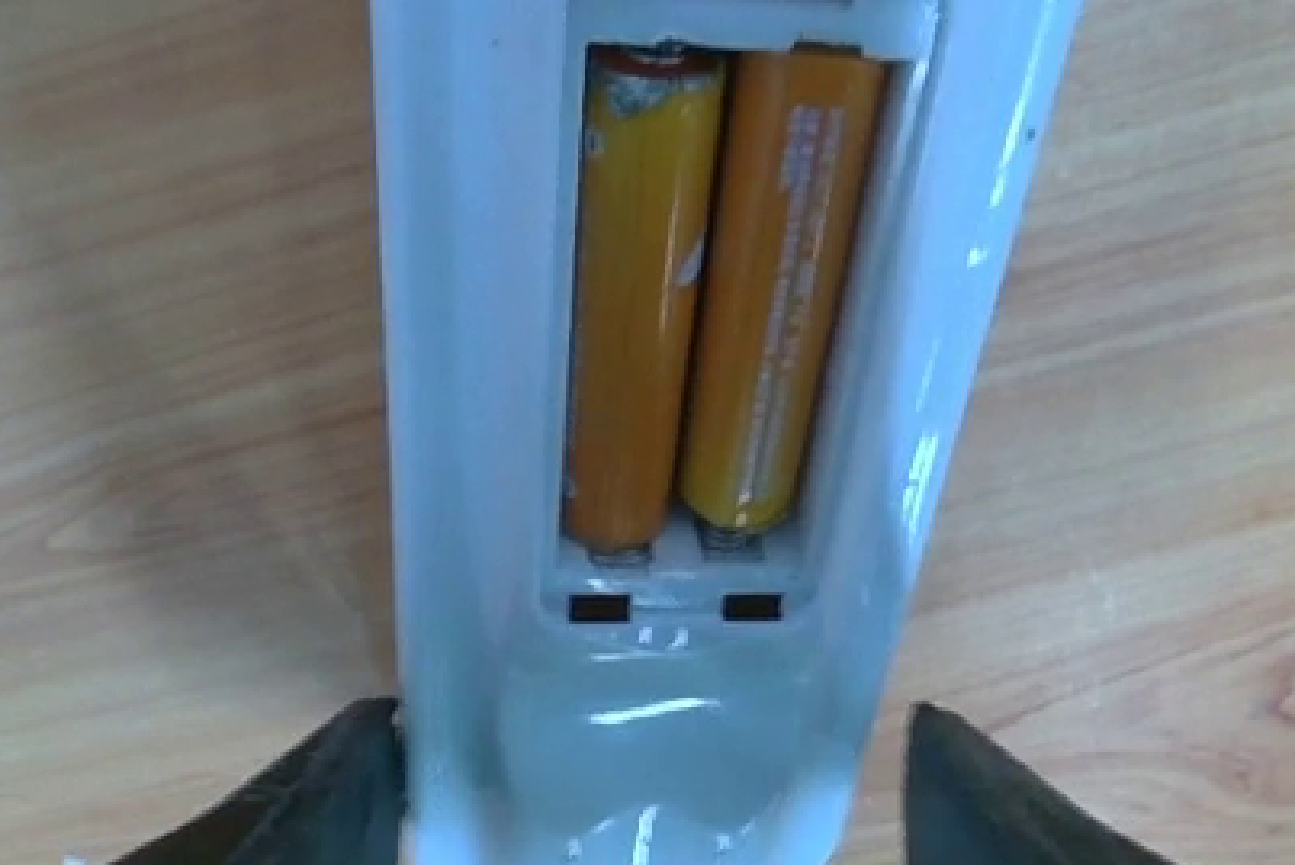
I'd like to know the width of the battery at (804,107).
0.4 in
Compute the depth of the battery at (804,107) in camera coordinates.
3.7 in
